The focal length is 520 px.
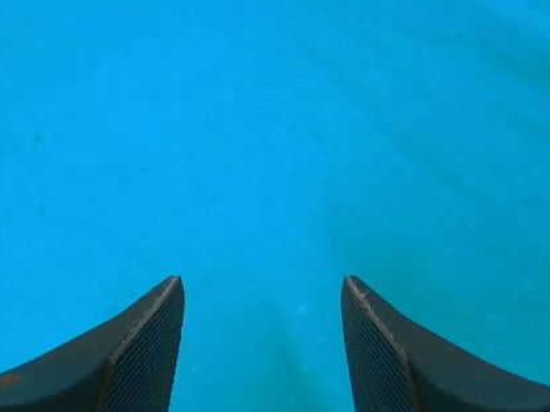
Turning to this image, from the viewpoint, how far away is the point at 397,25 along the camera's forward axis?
265 millimetres

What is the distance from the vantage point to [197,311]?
0.875 ft

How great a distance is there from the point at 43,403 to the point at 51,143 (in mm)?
296

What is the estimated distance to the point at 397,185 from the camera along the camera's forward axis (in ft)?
0.810

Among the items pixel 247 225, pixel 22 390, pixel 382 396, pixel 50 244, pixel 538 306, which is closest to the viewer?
pixel 22 390

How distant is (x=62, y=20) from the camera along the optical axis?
346mm

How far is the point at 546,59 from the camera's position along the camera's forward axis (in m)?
0.236

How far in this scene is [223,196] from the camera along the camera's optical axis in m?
0.277

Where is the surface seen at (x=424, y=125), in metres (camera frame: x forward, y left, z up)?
(0.249, -0.071, 0.038)

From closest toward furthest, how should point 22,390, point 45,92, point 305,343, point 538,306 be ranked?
1. point 22,390
2. point 538,306
3. point 305,343
4. point 45,92

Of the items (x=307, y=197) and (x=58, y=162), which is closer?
(x=307, y=197)

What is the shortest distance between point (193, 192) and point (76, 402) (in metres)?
0.220

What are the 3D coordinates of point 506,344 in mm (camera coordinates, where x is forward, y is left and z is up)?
(217, -97, -59)

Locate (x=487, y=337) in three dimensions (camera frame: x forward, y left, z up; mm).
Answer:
(219, -91, -56)

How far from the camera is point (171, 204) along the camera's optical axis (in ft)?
0.940

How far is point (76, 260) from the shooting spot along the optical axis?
299mm

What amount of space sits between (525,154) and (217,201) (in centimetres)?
15.1

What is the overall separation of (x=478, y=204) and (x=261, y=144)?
11.2 cm

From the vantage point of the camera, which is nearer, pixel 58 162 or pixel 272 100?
pixel 272 100

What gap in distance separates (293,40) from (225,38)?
42mm

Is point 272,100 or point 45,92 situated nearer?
point 272,100

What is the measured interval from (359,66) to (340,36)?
2.1 cm

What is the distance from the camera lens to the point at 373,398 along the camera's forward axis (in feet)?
0.336
